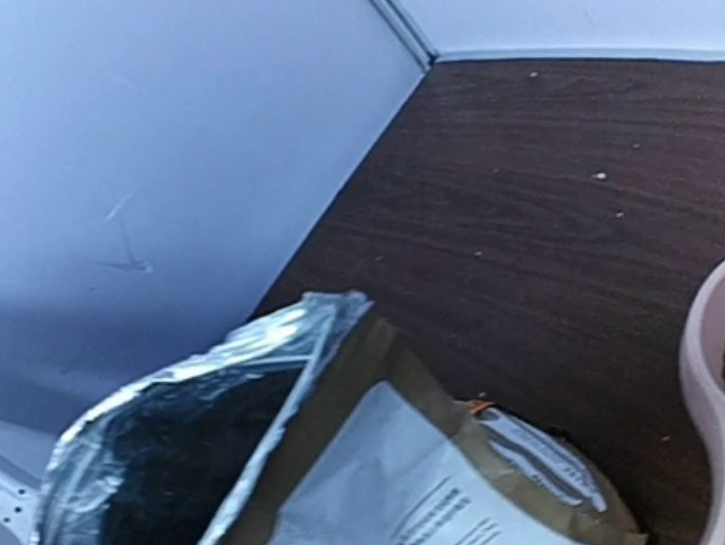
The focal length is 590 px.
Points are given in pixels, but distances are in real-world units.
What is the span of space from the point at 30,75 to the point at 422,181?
0.479 meters

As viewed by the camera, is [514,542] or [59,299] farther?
[59,299]

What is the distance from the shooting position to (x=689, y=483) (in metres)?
0.330

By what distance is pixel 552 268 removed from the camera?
504mm

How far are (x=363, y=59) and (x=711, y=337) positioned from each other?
2.127ft

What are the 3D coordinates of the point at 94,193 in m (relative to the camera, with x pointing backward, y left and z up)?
(-0.654, 0.321, 0.096)

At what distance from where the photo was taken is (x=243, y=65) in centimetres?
73.0

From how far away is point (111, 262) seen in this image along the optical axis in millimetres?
685

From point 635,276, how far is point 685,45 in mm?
302

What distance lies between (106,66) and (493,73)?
48.7 centimetres

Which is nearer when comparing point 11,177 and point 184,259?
point 11,177

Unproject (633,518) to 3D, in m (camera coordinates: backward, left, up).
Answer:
(-0.338, -0.181, -0.161)

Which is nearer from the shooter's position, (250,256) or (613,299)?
(613,299)

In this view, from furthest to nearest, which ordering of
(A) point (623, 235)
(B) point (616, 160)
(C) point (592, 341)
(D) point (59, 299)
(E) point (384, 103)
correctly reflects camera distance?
(E) point (384, 103), (D) point (59, 299), (B) point (616, 160), (A) point (623, 235), (C) point (592, 341)

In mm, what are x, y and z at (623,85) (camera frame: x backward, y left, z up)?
(-574, -283, 202)

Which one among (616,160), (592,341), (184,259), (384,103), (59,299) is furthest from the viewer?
(384,103)

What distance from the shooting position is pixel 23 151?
0.590 meters

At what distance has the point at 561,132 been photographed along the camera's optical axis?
0.594 m

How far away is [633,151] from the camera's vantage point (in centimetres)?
51.7

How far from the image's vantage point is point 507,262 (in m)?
0.540

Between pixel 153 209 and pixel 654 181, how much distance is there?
570mm

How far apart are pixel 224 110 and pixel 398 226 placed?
0.277 metres

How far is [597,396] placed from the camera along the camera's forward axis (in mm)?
410
